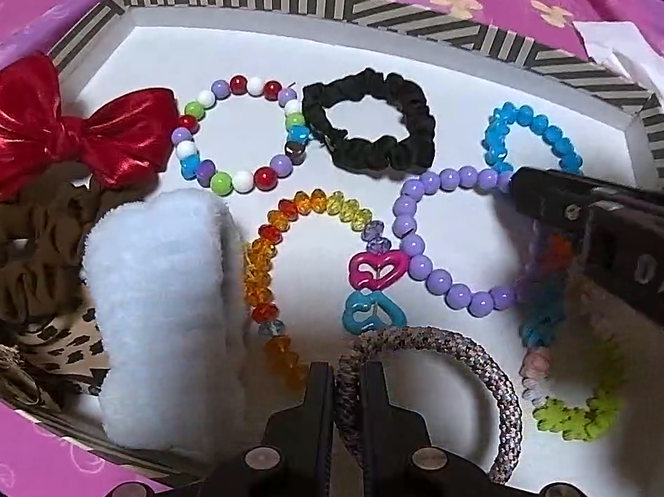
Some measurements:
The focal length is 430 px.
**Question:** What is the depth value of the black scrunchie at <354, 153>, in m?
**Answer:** approximately 0.178 m

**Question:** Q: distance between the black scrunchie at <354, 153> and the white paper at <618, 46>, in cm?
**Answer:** approximately 24.2 cm

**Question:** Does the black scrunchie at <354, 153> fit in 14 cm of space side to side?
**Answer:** yes

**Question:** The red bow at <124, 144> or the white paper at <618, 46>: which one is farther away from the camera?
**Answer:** the white paper

